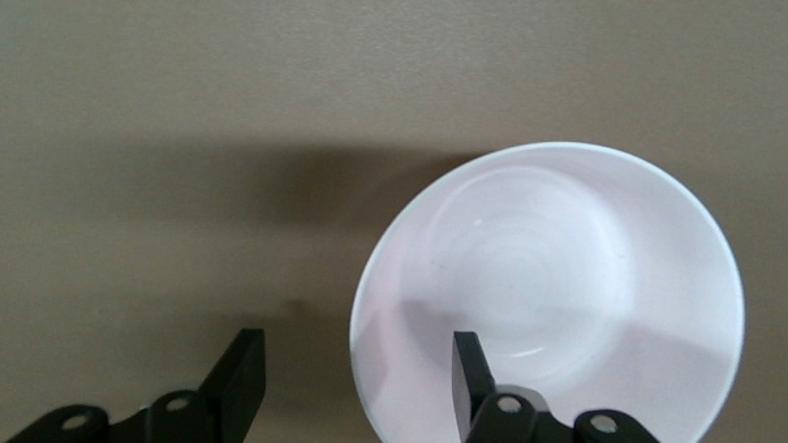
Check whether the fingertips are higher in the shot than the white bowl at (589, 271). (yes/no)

No.

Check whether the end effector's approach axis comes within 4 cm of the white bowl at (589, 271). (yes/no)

No.

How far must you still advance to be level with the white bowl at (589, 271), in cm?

3.1 cm.

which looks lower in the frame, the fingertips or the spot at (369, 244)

The fingertips.

